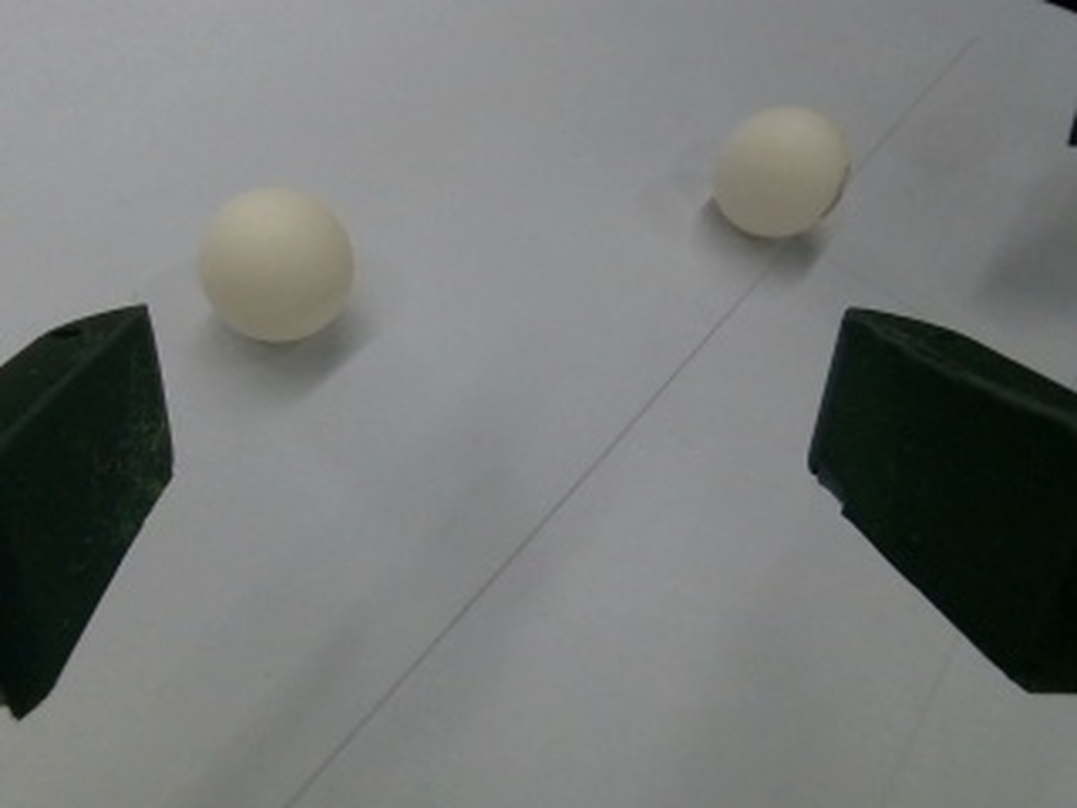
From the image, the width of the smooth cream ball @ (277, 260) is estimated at 1.4 in.
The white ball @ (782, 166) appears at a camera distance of 8.6 in.
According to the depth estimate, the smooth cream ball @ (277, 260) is 6.9 in from the camera.
